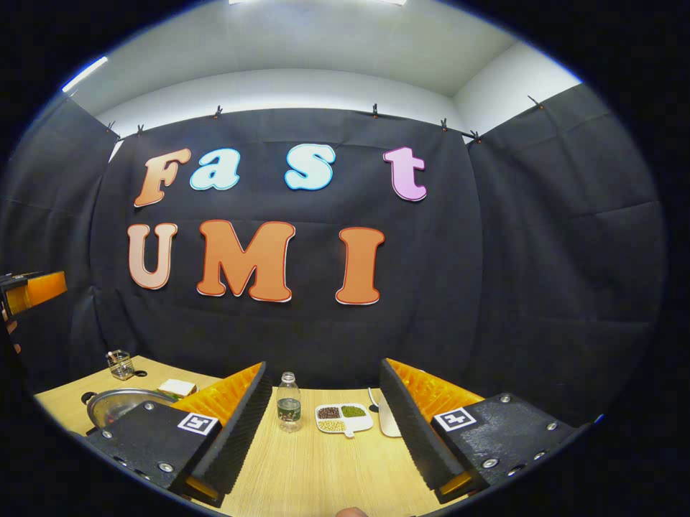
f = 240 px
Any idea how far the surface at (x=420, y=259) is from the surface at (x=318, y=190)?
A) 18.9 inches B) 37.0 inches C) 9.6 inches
A
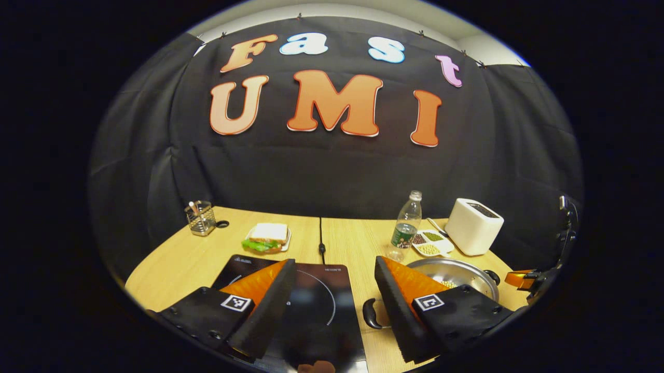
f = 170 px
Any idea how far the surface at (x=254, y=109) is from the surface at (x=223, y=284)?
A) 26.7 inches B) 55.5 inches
A
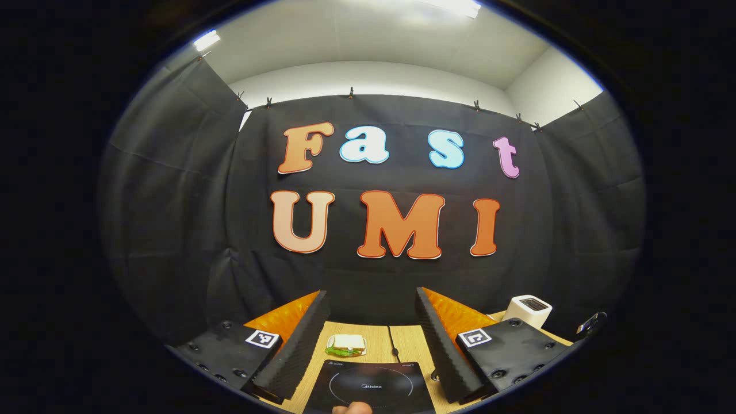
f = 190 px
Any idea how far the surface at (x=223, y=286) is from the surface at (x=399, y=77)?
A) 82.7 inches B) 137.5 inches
A
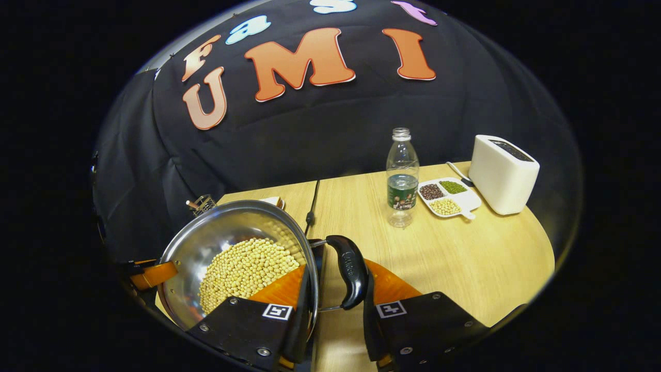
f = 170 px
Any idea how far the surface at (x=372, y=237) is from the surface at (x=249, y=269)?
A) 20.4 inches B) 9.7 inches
B
